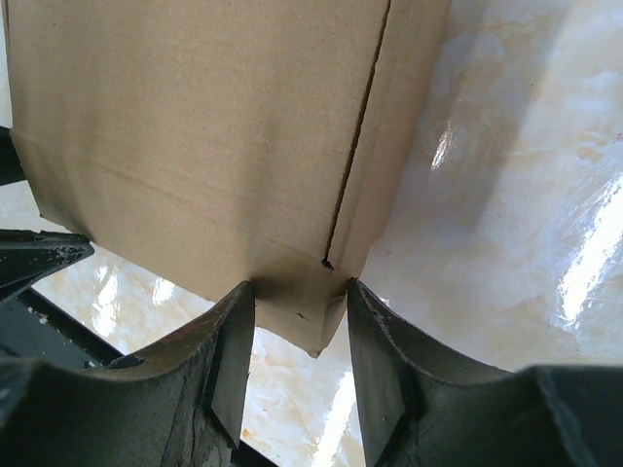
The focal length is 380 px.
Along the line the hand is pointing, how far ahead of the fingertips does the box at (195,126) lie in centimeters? Around 3.9 centimetres forward.
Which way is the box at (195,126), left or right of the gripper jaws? I'm going with left.
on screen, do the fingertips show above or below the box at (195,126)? The fingertips appear below the box at (195,126) in the image.
